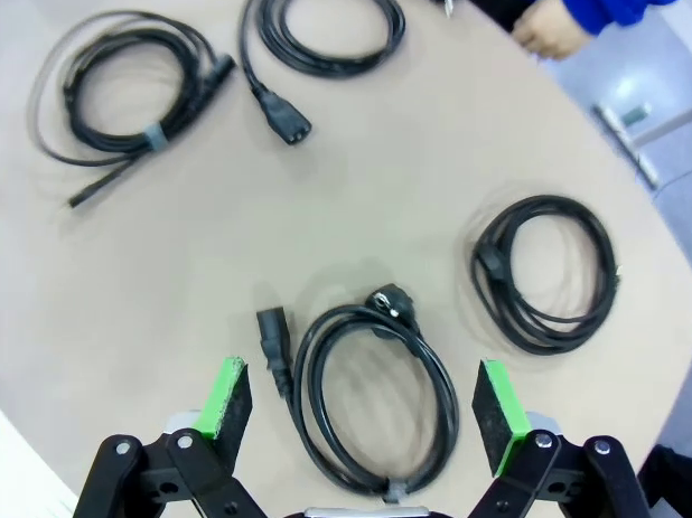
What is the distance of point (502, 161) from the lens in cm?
33.0

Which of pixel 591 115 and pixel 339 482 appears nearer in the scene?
pixel 339 482

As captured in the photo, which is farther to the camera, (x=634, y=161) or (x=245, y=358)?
(x=634, y=161)

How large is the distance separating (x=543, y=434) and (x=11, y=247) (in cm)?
37.1

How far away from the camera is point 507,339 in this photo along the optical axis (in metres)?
0.310

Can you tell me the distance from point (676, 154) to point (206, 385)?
93.12 inches

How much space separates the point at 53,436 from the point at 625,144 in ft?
6.870

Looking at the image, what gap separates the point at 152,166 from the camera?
0.280 m

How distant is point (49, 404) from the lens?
0.793 ft

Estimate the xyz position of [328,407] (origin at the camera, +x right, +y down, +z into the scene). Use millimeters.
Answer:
(-13, 109, 280)

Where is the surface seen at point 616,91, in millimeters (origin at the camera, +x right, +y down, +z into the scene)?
(1350, -852, 1572)

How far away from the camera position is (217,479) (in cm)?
8.0

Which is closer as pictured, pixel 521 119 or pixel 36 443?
pixel 36 443

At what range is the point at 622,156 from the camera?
1502mm

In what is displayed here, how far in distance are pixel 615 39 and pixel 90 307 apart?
253.2 cm

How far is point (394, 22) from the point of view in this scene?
1.068ft

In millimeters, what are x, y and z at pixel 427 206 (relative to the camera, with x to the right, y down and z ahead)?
(64, -42, 312)

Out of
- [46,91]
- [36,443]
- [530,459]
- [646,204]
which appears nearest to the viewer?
[530,459]

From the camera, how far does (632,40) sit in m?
1.687

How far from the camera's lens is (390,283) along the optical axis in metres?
0.280

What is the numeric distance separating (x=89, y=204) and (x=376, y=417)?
27.6cm

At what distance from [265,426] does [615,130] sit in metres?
1.921

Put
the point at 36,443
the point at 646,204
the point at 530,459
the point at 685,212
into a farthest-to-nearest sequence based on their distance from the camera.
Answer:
the point at 685,212
the point at 646,204
the point at 36,443
the point at 530,459
